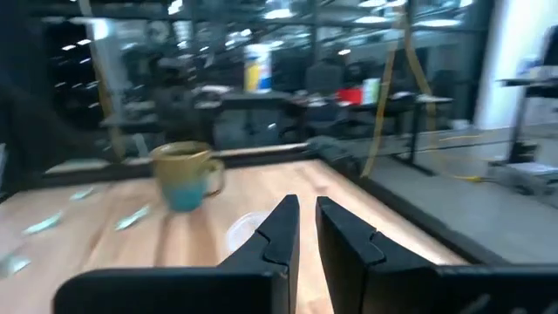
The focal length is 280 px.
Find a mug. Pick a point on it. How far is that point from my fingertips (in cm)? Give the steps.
Where the fingertips would meet: pixel (311, 206), depth ≈ 10.9 cm
Mug: pixel (185, 165), depth ≈ 48.8 cm
Forward = object depth - fingertip depth = 48.8 - 10.9 = 37.9 cm
Right of the fingertips ≈ -18.2 cm
Down from the fingertips ≈ -0.7 cm
Straight-line distance = √(forward² + right² + down²) = √(37.9² + (-18.2)² + (-0.7)²) = 42.0 cm
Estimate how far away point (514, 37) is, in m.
3.903
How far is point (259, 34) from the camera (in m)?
3.328
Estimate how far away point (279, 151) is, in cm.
87.7
